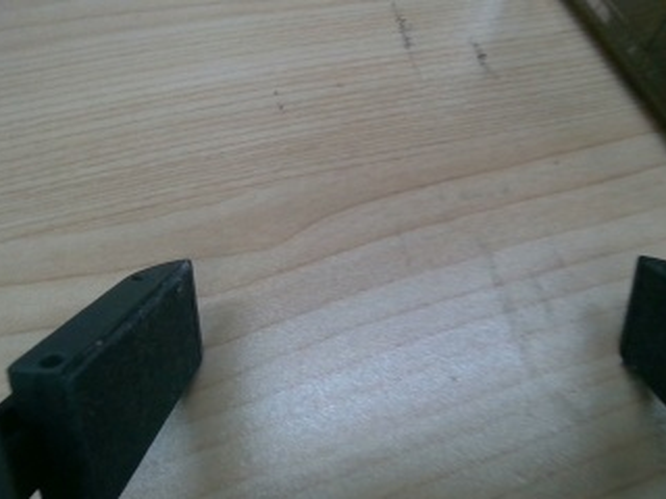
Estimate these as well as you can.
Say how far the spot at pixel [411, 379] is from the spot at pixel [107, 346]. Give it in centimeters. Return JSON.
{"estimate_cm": 5.9}

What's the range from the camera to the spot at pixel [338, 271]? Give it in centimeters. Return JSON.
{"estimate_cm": 10.8}

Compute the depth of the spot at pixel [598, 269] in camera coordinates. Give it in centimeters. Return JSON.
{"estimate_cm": 10.1}

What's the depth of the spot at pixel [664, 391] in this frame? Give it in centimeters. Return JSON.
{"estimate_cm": 7.2}

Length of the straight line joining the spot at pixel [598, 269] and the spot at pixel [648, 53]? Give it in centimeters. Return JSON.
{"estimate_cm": 6.8}

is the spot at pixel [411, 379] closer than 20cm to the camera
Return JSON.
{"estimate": true}

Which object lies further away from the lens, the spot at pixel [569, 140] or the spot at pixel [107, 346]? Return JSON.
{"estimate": "spot at pixel [569, 140]"}

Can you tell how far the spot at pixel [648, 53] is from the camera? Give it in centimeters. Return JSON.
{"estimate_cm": 12.0}

